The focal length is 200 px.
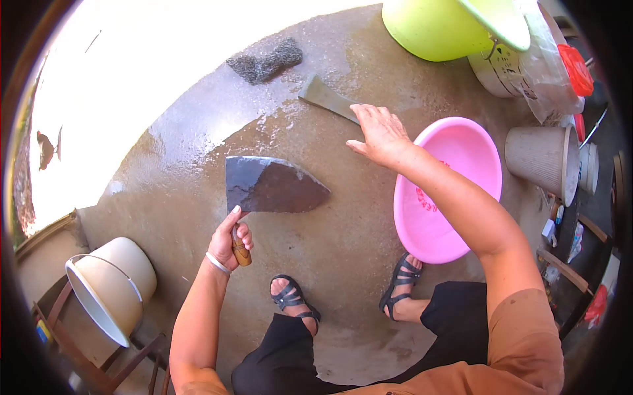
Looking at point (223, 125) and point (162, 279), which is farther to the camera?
point (162, 279)

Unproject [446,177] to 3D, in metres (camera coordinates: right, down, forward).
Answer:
(0.182, -0.034, 0.243)

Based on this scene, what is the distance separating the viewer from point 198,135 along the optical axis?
1.415 ft

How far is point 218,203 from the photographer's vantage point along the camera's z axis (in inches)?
19.10

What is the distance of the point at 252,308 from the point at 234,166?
485 mm

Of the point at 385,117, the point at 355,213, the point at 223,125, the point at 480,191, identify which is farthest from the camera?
the point at 355,213

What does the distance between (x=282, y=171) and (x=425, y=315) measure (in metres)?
0.463

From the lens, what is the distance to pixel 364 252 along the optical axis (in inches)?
21.88

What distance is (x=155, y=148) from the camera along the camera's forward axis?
42.0 cm

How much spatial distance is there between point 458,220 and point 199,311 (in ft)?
1.405

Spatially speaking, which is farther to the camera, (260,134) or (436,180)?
(260,134)

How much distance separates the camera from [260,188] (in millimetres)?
404

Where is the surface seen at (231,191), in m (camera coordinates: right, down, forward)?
(-0.174, -0.020, 0.380)

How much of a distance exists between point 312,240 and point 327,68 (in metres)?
0.446

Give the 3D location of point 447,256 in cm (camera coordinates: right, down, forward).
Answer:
(33.4, 14.4, 43.4)

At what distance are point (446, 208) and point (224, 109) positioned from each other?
0.507 meters

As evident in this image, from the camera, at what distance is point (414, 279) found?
0.549m

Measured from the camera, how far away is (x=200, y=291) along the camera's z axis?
28.1 cm

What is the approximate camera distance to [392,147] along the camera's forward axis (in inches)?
11.45

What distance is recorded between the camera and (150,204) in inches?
18.46

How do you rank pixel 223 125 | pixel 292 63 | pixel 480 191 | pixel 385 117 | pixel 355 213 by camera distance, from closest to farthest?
pixel 480 191
pixel 385 117
pixel 292 63
pixel 223 125
pixel 355 213

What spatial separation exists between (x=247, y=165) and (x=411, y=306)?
0.550 metres
